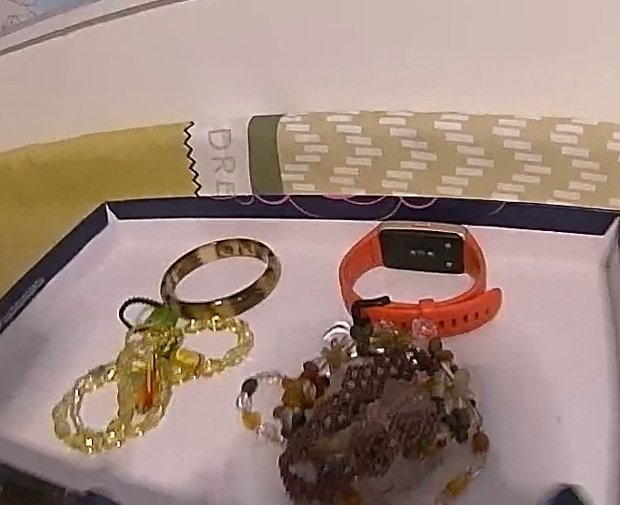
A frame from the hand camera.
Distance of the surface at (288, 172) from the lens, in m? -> 0.375 meters.
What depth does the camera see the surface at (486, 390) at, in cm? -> 19.8 centimeters.
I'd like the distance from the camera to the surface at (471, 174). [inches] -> 13.0 inches.
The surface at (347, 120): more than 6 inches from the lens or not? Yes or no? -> Yes.
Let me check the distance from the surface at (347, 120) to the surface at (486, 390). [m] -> 0.207 meters.
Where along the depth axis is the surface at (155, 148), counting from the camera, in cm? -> 41.0 centimeters.
